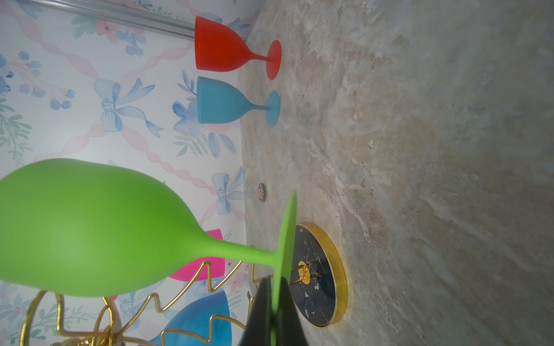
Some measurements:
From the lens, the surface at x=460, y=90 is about 6.2 inches away.
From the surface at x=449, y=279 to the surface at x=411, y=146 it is 4.6 inches.
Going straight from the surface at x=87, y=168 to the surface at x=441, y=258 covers 10.4 inches.
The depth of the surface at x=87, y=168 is 3.7 inches.
